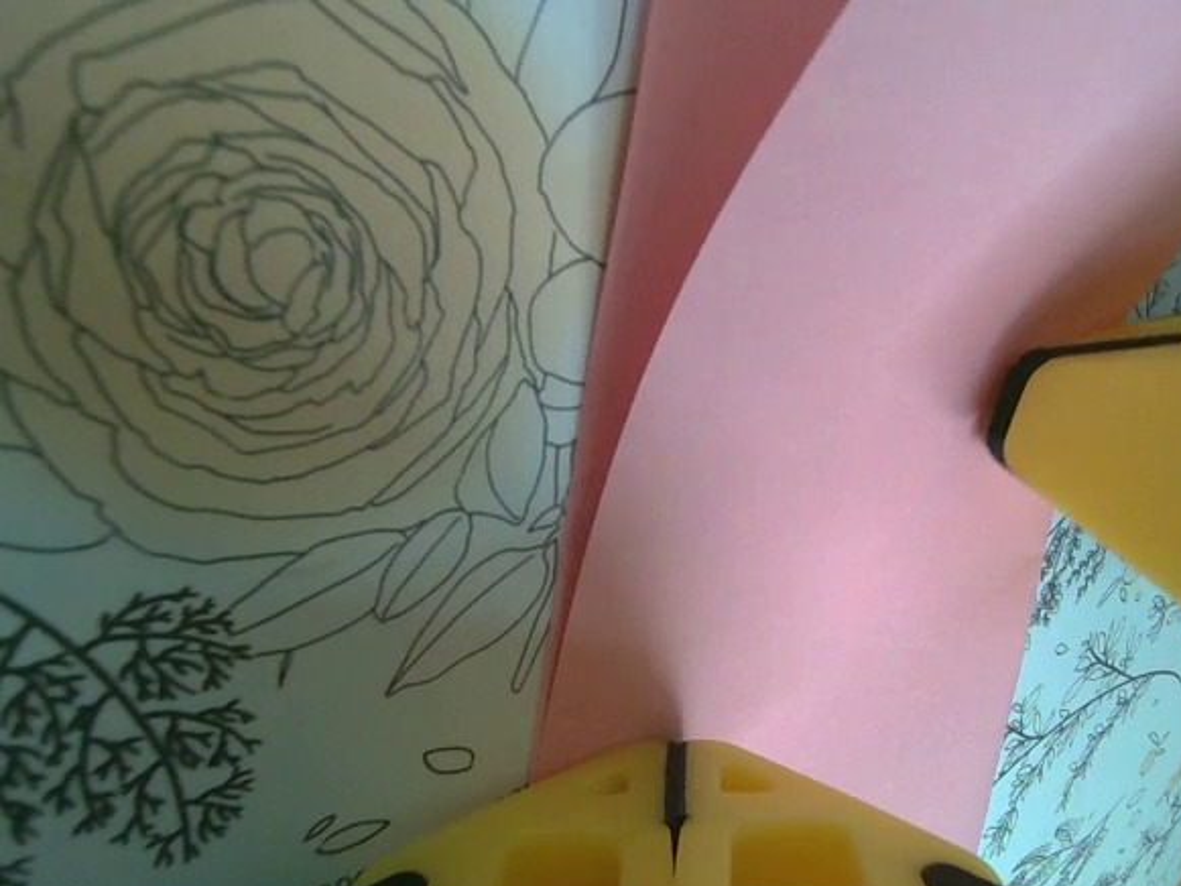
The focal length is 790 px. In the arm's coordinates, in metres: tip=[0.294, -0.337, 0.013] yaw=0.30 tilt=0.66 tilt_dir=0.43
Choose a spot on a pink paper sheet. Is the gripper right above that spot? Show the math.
Pink paper sheet: at (972, 181)
Going straight down, the gripper lands at: (666, 772)
Gap right in the picture ≈ 0.045 m
Gap up in the picture ≈ 0.065 m
Picture right, in the arm's axes = (cos(yaw), sin(yaw)) = (cos(0.30), sin(0.30)) = (0.955, 0.296)
Picture up, in the arm's axes = (-sin(yaw), cos(yaw)) = (-0.296, 0.955)
Move = gap right × picture right + gap up × picture up = 0.045 × (0.955, 0.296) + 0.065 × (-0.296, 0.955) = (0.024, 0.075) m
Goal = tip + move = (0.294, -0.337) + (0.024, 0.075) = (0.318, -0.262) m
Length of the move = √(0.024² + 0.075²) = 0.079 m
Lined up (within 0.02 m)? 0.079 ≥ 0.02, so no
